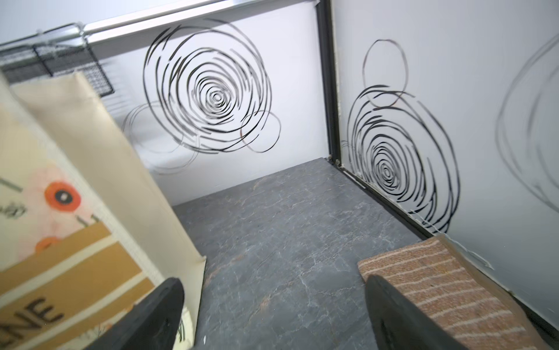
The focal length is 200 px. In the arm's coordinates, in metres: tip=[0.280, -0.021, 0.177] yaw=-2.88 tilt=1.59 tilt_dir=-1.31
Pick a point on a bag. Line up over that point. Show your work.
Bag: pixel (60, 212)
Where the gripper would land: below the image
Error right in the image ≈ -0.190 m
Error up in the image ≈ 0.077 m
Image right, in the arm's axes = (cos(yaw), sin(yaw)) = (cos(-2.88), sin(-2.88)) = (-0.966, -0.259)
Image up, in the arm's axes = (-sin(yaw), cos(yaw)) = (0.259, -0.966)
Move = error right × image right + error up × image up = -0.190 × (-0.966, -0.259) + 0.077 × (0.259, -0.966) = (0.203, -0.025) m
Target = tip + move = (0.280, -0.021) + (0.203, -0.025) = (0.483, -0.046) m
Length of the move = √(0.203² + (-0.025)²) = 0.205 m
Lined up before the move (within 0.02 m)? 0.205 ≥ 0.02, so no
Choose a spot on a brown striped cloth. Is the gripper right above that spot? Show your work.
Brown striped cloth: pixel (438, 272)
Where the gripper would land: below the image
Error right in the image ≈ 0.167 m
Error up in the image ≈ 0.104 m
Image right, in the arm's axes = (cos(yaw), sin(yaw)) = (cos(-2.88), sin(-2.88)) = (-0.966, -0.259)
Image up, in the arm's axes = (-sin(yaw), cos(yaw)) = (0.259, -0.966)
Move = error right × image right + error up × image up = 0.167 × (-0.966, -0.259) + 0.104 × (0.259, -0.966) = (-0.134, -0.144) m
Target = tip + move = (0.280, -0.021) + (-0.134, -0.144) = (0.146, -0.165) m
Length of the move = √((-0.134)² + (-0.144)²) = 0.197 m
Lined up (within 0.02 m)? 0.197 ≥ 0.02, so no
